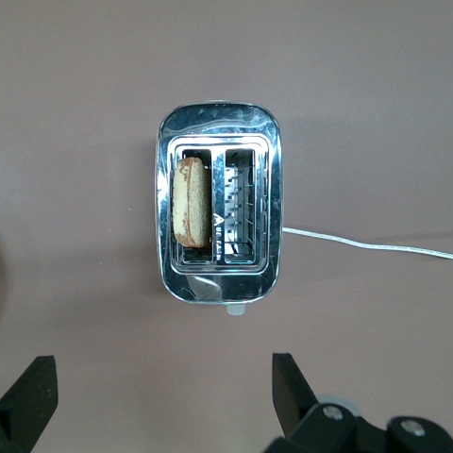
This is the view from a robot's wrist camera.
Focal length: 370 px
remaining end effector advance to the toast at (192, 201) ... 259 millimeters
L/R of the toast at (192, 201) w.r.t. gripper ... right
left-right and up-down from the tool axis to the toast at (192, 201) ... right: 17 millimeters; up: 60 millimeters
